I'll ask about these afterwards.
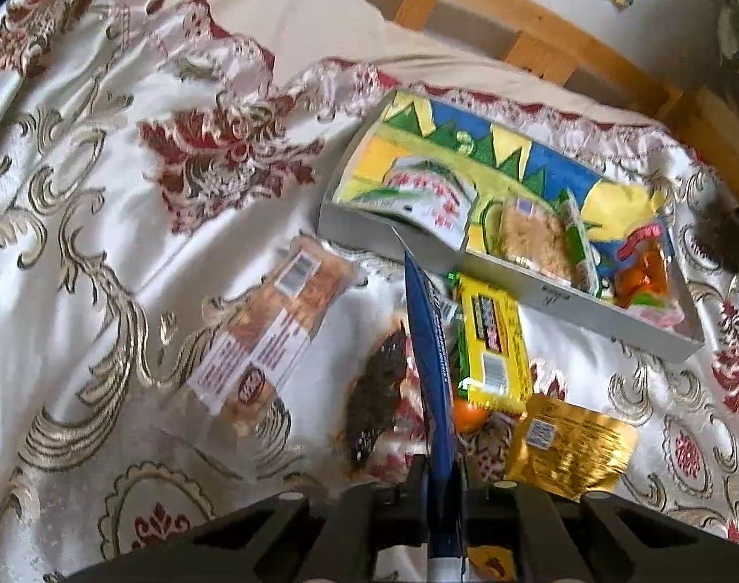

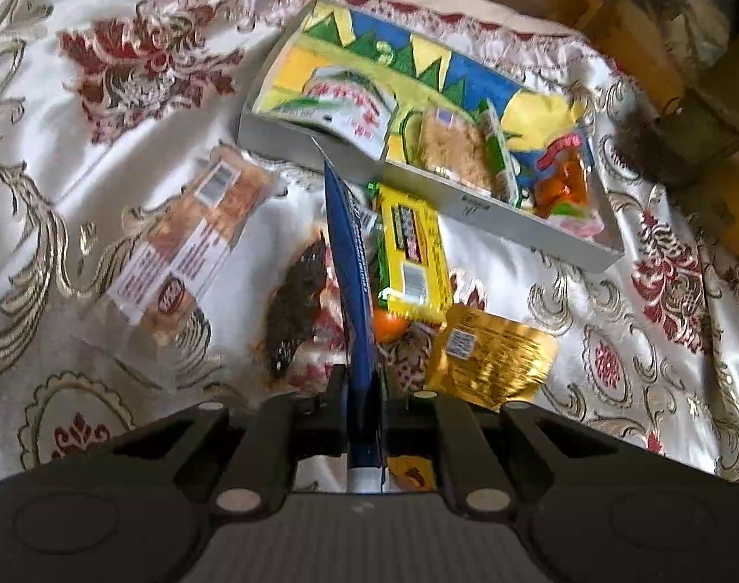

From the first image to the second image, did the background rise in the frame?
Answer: yes
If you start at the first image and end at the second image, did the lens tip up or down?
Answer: down
